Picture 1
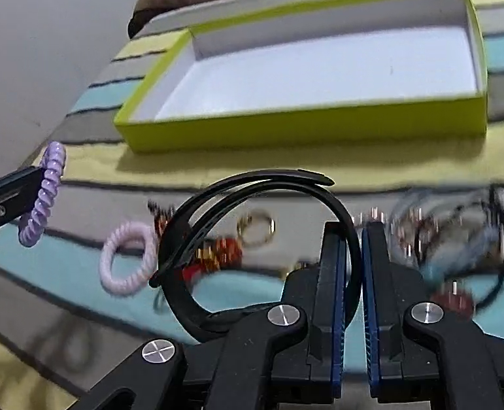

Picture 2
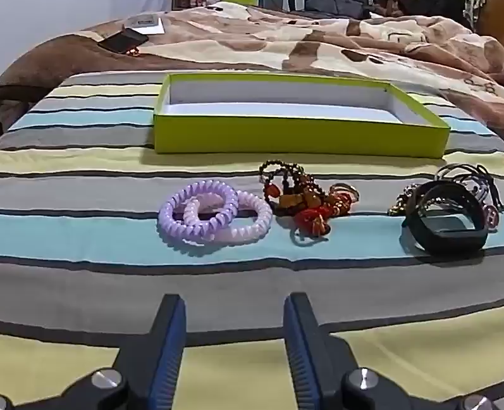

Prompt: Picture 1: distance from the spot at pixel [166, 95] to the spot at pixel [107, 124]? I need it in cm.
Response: 7.4cm.

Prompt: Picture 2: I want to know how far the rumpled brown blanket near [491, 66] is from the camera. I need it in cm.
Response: 116.5cm.

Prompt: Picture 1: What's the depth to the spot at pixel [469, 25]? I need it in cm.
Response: 25.7cm.

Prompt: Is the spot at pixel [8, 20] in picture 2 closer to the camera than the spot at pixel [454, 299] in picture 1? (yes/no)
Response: No.

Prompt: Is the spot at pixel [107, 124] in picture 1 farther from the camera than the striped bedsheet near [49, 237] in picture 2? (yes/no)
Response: Yes.

